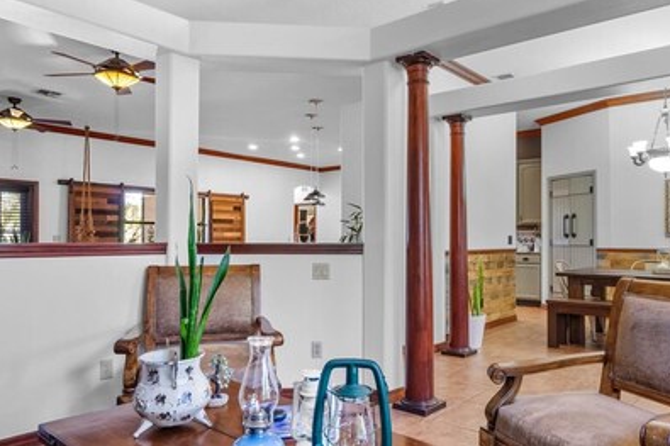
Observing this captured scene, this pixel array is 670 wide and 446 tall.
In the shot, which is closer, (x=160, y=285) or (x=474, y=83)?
(x=160, y=285)

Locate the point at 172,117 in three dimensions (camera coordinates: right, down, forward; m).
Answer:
(-1.04, -0.67, 3.46)

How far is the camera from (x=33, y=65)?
16.5 feet

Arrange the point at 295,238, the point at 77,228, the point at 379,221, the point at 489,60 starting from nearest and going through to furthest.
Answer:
1. the point at 379,221
2. the point at 489,60
3. the point at 77,228
4. the point at 295,238

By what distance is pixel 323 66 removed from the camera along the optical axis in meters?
3.59

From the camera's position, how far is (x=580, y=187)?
7.39m

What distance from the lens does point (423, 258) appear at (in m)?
3.32

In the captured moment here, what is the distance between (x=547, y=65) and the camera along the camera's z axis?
15.6 feet

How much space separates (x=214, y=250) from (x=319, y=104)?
3.06 metres

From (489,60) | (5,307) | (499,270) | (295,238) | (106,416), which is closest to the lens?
(106,416)

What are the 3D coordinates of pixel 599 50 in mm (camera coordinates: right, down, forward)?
(2287, -1490, 4319)

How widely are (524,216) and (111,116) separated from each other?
6385 mm

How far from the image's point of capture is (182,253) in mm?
3464

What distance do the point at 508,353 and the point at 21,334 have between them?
385 cm

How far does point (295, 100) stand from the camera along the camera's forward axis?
5.99m

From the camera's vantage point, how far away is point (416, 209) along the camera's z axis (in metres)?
3.30

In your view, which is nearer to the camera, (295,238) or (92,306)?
(92,306)

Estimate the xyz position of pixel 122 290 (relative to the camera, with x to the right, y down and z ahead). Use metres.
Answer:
(-1.27, 0.41, 3.22)

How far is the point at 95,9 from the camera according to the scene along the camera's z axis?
314 cm

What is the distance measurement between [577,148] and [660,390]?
6287 mm

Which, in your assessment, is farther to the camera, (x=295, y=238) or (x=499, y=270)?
(x=295, y=238)

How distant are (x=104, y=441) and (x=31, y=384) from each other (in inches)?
63.1

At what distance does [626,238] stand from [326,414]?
22.7 feet
